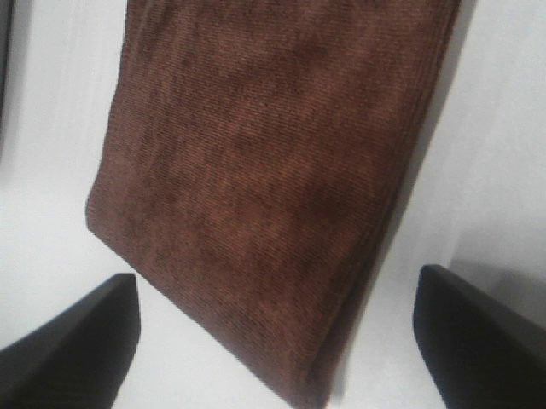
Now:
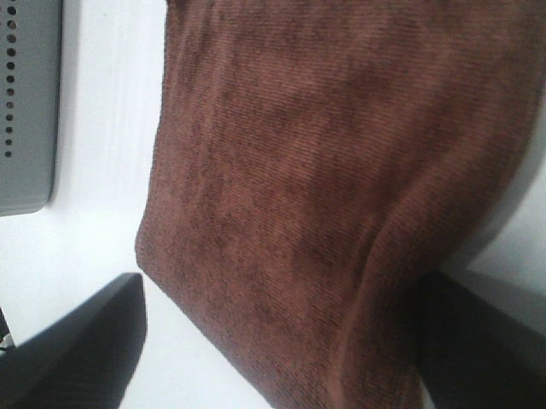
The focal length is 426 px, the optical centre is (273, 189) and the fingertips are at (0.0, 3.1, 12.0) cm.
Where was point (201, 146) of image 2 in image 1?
[158, 111]
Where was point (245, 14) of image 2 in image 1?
out of view
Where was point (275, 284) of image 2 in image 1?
[220, 229]
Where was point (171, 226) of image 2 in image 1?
[124, 187]
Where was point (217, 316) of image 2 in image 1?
[164, 265]
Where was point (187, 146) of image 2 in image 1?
[143, 111]
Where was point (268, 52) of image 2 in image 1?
[226, 24]
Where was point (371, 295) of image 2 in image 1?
[305, 228]
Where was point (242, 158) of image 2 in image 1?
[197, 121]
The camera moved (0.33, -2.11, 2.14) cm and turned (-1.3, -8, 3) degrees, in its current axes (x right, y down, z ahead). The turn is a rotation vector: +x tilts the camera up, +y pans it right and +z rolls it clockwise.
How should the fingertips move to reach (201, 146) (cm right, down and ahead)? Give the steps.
In image 1: (158, 111)
Lens distortion: small
With the camera's turn undone = (158, 111) rotated by (1.3, 8, -3) degrees = (215, 108)
Parallax in y = 108 − 146 = -38 px
Pixels from centre = 108 − 189 = -81 px
Depth = (focal length × move down − pixels from centre × move ahead) / parallax = (426 × (-2.11) − (-81) × 2.14) / (-38) = (-898.86 − (-173.34)) / (-38) = -725.52 / (-38) = 19.1 cm
Right of the camera = (x − centre x) × depth / focal length = (201 − 273) × 19.1 / 426 = -3.2 cm
Down from the camera = (y − centre y) × depth / focal length = (146 − 189) × 19.1 / 426 = -1.9 cm
From the fingertips = (right, down, depth) − fingertips = (-3.2, -1.9, 19.1) − (0.0, 3.1, 12.0) = (-3.2, -5.0, 7.1) cm
Between the fingers? no
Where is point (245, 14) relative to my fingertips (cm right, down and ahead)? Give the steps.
In image 1: out of view, so can't triangulate
Depth ≈ 15.8 cm
Right of the camera = (x − centre x) × depth / focal length = (245 − 273) × 15.8 / 426 = -1.0 cm
Down from the camera = (y − centre y) × depth / focal length = (14 − 189) × 15.8 / 426 = -6.5 cm
From the fingertips = (right, down, depth) − fingertips = (-1.0, -6.5, 15.8) − (0.0, 3.1, 12.0) = (-1.0, -9.6, 3.8) cm
Between the fingers? no
